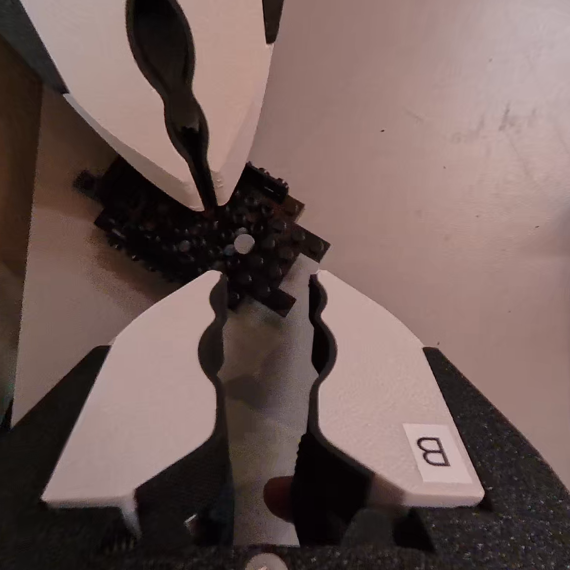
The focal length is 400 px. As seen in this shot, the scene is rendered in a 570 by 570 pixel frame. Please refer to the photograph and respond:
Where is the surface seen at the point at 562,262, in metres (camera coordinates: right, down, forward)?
(0.111, -0.009, 0.167)

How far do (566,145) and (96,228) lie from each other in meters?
0.193

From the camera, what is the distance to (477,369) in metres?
0.165

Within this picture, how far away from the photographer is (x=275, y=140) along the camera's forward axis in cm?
16.6

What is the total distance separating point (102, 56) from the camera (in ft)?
0.358

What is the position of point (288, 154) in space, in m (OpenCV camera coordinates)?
(0.001, -0.052, 0.166)

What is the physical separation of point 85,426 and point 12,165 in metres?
0.195

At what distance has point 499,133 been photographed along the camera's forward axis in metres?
0.168

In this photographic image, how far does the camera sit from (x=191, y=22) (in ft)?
0.362

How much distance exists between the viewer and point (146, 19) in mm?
164

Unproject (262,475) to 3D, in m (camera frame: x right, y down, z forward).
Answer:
(-0.010, 0.079, 0.161)

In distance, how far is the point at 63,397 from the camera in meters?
0.077

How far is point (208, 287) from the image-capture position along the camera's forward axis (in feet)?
0.375

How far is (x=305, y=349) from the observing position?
0.164 metres

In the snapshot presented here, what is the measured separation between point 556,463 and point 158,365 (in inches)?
6.61
